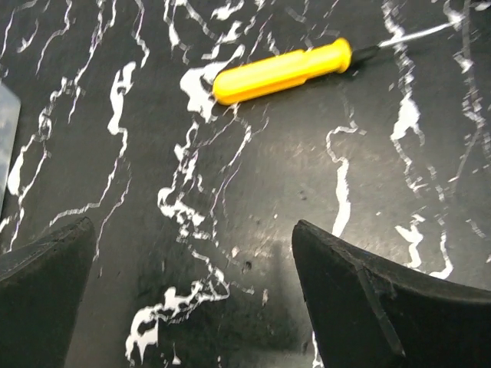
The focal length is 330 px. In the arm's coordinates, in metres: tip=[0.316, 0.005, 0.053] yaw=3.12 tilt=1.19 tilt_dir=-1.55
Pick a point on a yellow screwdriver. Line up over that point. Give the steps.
Yellow screwdriver: pixel (281, 72)
Spot straight below the gripper: (200, 240)
Error right in the picture ≈ 0.049 m
Error up in the picture ≈ 0.094 m
Picture right, in the arm's axes = (cos(yaw), sin(yaw)) = (cos(3.12), sin(3.12)) = (-1.000, 0.022)
Picture up, in the arm's axes = (-sin(yaw), cos(yaw)) = (-0.022, -1.000)
Move = error right * picture right + error up * picture up = 0.049 * (-1.000, 0.022) + 0.094 * (-0.022, -1.000) = (-0.051, -0.093) m
Target = tip + move = (0.316, 0.005) + (-0.051, -0.093) = (0.265, -0.088) m
Length of the move = sqrt((-0.051)^2 + (-0.093)^2) = 0.106 m
Already lined up (within 0.02 m)? 0.106 >= 0.02, so no
